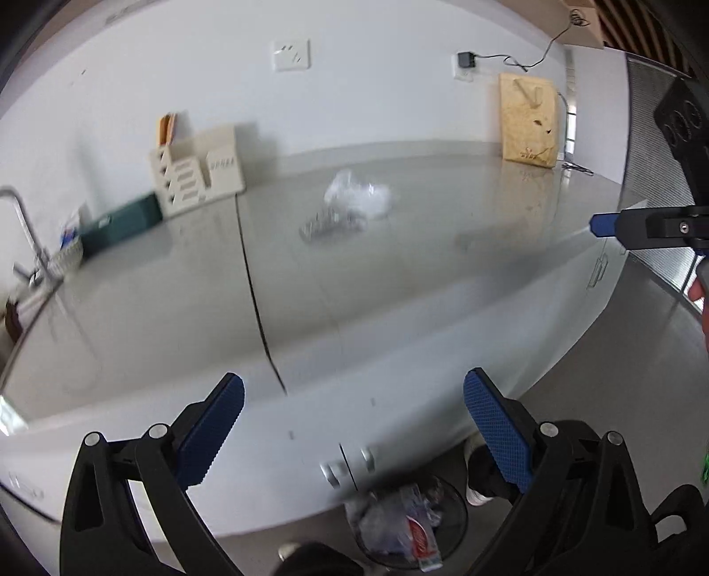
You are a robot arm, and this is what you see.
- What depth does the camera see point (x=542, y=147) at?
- 66.8cm
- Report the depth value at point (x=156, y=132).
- 43.8cm
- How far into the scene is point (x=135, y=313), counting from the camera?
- 21.5cm
